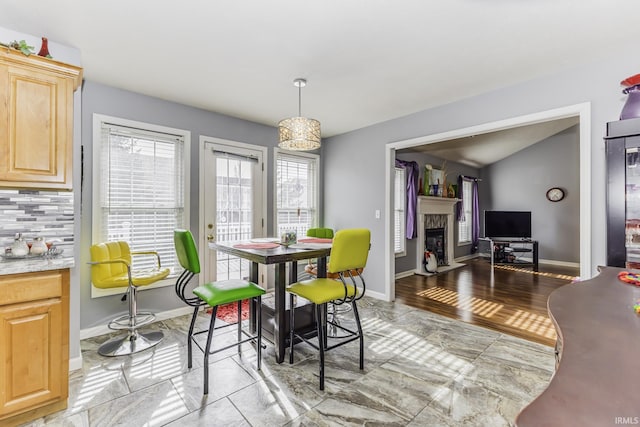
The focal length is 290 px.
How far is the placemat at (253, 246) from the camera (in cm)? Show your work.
Opposite edges: (233, 245), (279, 245)
True span ≈ 39.5 cm
Apparent span = 279 − 233 = 46 px
Distance = focal length × true span ÷ apparent span = 290 × 39.5 ÷ 46 = 249.0 cm
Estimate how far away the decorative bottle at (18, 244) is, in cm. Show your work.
Opposite edges: (19, 233), (19, 256)
True span ≈ 15.7 cm
Apparent span = 256 − 233 = 23 px
Distance = focal length × true span ÷ apparent span = 290 × 15.7 ÷ 23 = 198.0 cm
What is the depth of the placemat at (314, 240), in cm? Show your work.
Opposite edges: (298, 240), (332, 240)
True span ≈ 34.4 cm
Apparent span = 332 − 298 = 34 px
Distance = focal length × true span ÷ apparent span = 290 × 34.4 ÷ 34 = 293.4 cm
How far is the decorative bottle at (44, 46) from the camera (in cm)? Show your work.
Opposite edges: (44, 36), (44, 57)
True span ≈ 13.8 cm
Apparent span = 57 − 36 = 21 px
Distance = focal length × true span ÷ apparent span = 290 × 13.8 ÷ 21 = 190.6 cm
